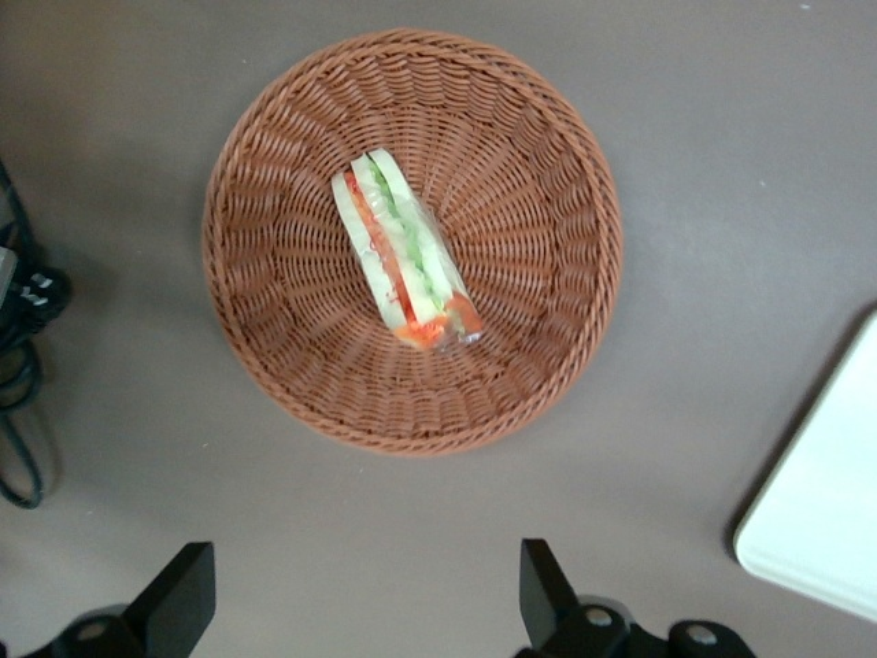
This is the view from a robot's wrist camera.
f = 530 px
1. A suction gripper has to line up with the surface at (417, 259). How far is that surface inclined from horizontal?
approx. 42°
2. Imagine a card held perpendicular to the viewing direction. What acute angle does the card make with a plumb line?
approx. 77°
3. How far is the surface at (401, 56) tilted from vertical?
approx. 32°
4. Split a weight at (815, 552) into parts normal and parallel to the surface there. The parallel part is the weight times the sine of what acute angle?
approx. 1°
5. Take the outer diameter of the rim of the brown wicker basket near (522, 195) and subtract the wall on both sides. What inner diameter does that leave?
approx. 27.2 centimetres
